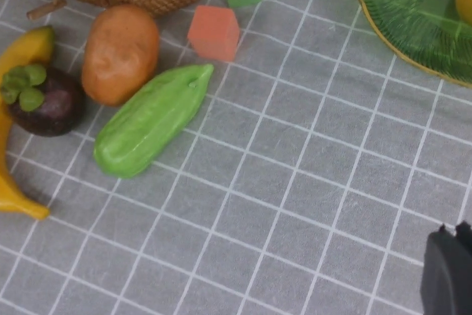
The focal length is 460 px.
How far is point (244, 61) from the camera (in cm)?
44.0
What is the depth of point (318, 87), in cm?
42.8
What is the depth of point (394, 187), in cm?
39.6
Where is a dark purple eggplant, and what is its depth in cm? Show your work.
Location: (42, 93)
Edges: (38, 135), (46, 67)
Apparent size = sqrt((46 - 38)**2 + (135 - 67)**2) = 68 px
Actual size ~ 5.9 cm
Distance = focal length * actual size / apparent size = 460 * 5.9 / 68 = 39.9 cm
